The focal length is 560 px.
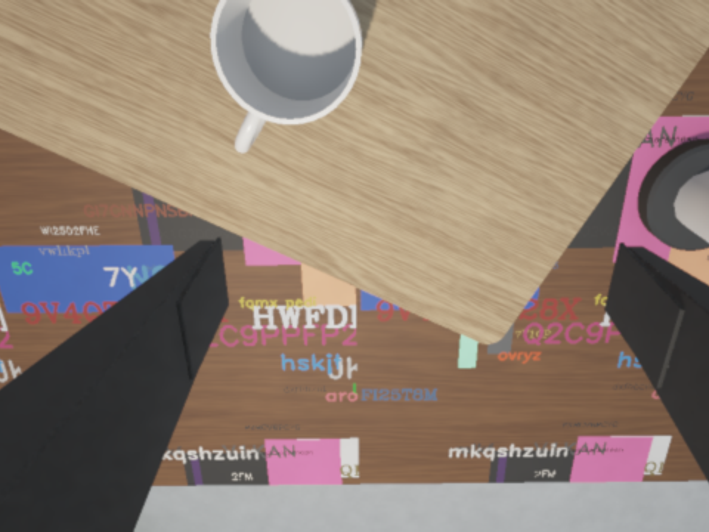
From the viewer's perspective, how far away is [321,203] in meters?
0.47

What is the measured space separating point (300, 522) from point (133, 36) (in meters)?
1.82

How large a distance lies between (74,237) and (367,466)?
1.177 ft

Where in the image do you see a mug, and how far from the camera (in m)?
(285, 58), 0.415 m

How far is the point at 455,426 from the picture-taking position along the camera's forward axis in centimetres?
56.3

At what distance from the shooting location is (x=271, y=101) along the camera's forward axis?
39.6 centimetres

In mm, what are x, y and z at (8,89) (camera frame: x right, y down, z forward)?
(-263, -134, 432)

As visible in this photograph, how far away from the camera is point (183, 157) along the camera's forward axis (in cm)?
45.2

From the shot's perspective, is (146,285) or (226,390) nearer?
(146,285)

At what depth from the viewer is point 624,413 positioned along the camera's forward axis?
55.3 cm

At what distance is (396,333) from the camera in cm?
51.8

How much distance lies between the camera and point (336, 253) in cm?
48.5

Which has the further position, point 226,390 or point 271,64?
point 226,390

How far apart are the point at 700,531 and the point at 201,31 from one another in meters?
2.26

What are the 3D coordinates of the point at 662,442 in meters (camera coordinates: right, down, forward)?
(0.316, 0.181, 0.568)

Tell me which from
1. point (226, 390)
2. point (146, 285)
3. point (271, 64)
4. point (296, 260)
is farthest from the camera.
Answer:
point (226, 390)

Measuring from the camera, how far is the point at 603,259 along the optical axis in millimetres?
483

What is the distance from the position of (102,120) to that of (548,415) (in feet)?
1.59
